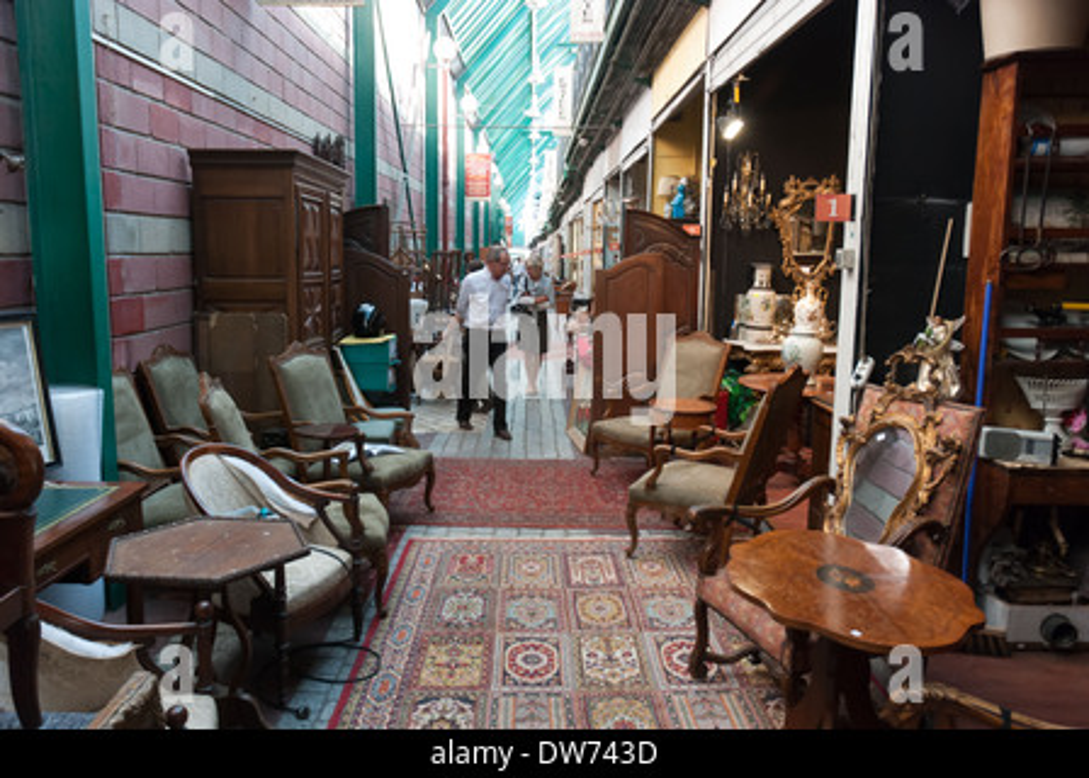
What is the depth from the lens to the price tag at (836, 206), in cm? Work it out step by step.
Opposite edges: (814, 208), (853, 208)
True size across the line of sight ≈ 18.8 cm
Apparent size = 853 − 814 = 39 px
Focal length ≈ 790 px
Depth = focal length × true size / apparent size = 790 × 18.8 / 39 = 380.8 cm
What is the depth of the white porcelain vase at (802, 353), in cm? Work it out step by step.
Opposite edges: (810, 331), (810, 377)
True size across the line of sight ≈ 32.2 cm
Apparent size = 377 − 331 = 46 px
Depth = focal length × true size / apparent size = 790 × 32.2 / 46 = 553.0 cm
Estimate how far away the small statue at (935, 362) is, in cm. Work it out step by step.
Opposite edges: (944, 318), (941, 396)
True size across the line of sight ≈ 31.9 cm
Apparent size = √((944 − 941)² + (396 − 318)²) = 78 px
Depth = focal length × true size / apparent size = 790 × 31.9 / 78 = 323.1 cm
